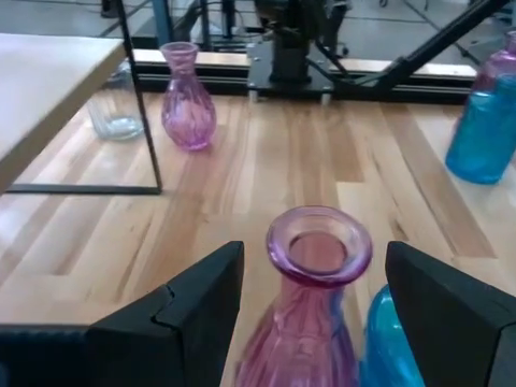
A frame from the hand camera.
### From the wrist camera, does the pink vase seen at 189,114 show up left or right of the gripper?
Left, as far as I can tell.

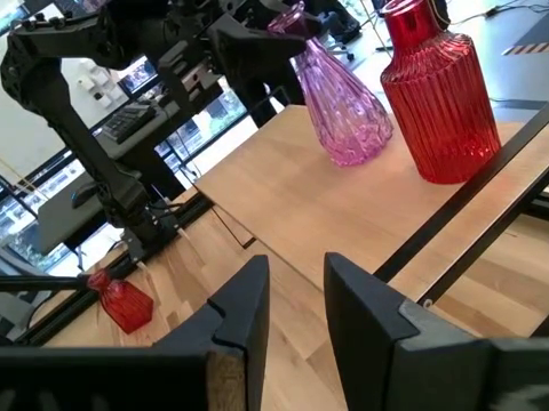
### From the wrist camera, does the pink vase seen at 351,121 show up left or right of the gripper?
Right, as far as I can tell.

